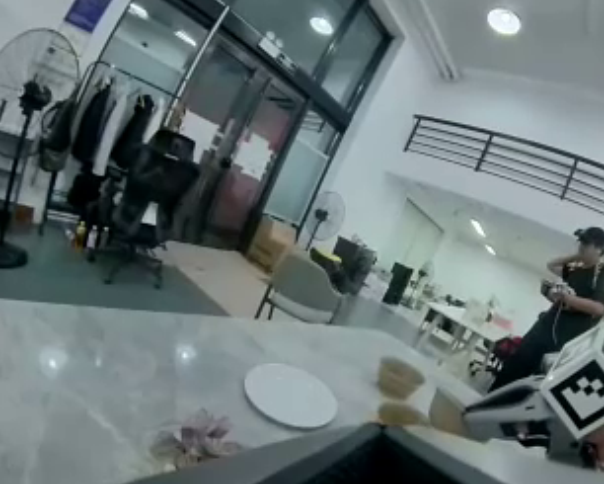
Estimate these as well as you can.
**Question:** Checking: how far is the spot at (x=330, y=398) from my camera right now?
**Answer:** about 46.3 centimetres

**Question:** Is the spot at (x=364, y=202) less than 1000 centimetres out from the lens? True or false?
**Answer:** true

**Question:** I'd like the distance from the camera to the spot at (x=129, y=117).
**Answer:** about 270.5 centimetres

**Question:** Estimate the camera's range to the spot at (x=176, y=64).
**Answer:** about 306.3 centimetres

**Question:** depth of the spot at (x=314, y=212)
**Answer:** about 470.8 centimetres

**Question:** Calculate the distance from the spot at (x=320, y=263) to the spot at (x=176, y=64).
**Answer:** about 302.6 centimetres

